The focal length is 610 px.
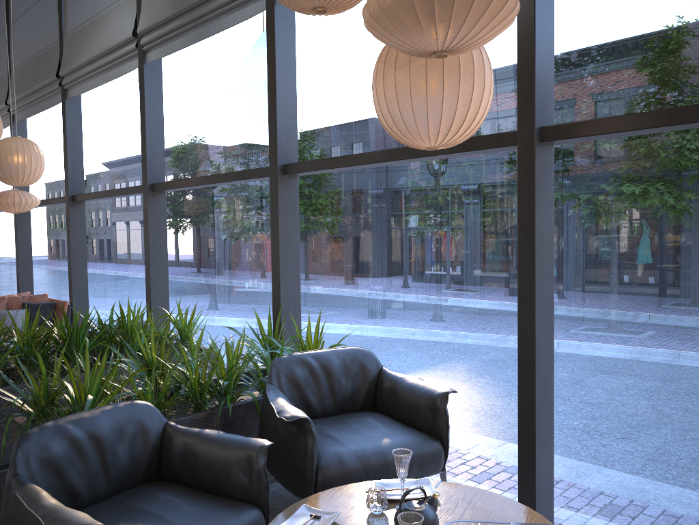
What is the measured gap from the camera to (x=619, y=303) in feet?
9.68

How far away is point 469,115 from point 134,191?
4.83 metres

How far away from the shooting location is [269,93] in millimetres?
4502

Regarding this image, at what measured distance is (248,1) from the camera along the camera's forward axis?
4.69 m

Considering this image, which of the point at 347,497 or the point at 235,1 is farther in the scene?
the point at 235,1

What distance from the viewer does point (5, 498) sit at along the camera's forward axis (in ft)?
7.62

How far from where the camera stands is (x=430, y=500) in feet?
7.28

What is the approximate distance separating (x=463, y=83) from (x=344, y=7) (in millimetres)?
497

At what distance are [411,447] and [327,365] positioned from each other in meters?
0.74

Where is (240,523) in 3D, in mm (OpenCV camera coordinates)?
(-451, 1078, 2507)

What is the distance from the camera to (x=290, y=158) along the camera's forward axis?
179 inches

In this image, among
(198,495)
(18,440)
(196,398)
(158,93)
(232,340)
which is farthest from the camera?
(158,93)

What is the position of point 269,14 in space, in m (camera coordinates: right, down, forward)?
(-0.59, -1.82, 4.45)

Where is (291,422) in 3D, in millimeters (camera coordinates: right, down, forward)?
(-286, 783, 2963)

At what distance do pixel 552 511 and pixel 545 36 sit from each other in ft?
8.12

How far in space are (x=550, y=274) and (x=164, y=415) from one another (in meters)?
2.21

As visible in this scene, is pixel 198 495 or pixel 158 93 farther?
pixel 158 93

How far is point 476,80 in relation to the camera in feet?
7.13

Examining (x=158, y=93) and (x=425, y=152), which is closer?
(x=425, y=152)

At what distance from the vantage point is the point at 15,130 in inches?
348

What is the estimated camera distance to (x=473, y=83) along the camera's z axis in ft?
7.10

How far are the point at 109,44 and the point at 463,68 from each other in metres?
5.28

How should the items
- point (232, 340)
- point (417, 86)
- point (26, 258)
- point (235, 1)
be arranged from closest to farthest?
1. point (417, 86)
2. point (232, 340)
3. point (235, 1)
4. point (26, 258)
